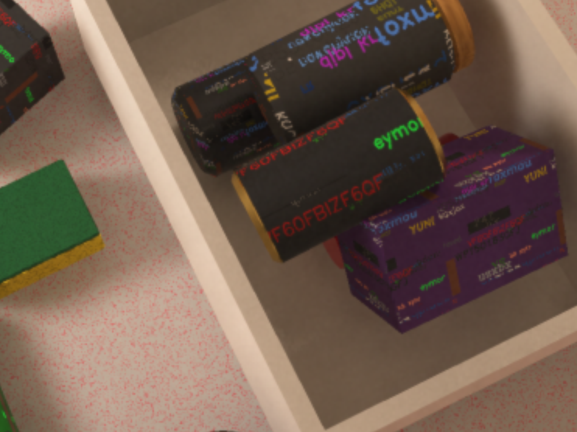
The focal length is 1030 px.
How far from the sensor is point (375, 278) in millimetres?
668

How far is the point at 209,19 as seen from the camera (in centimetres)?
84.2

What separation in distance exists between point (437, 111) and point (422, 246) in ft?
0.67

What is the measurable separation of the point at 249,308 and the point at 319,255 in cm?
19.3

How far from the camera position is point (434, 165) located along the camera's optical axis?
633mm

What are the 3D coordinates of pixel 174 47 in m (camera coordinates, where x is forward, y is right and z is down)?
(0.833, -0.092, -0.137)

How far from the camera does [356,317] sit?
0.77 m

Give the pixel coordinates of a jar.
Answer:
[361,55]

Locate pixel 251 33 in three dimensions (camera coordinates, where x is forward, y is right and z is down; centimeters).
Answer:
(84.0, -3.1, -14.9)

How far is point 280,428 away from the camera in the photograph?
0.68 metres

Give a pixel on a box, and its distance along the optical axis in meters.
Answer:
(459, 232), 0.660 meters

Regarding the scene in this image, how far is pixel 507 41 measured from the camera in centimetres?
70.7

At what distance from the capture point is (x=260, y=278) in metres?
0.78

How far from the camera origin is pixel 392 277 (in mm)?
649
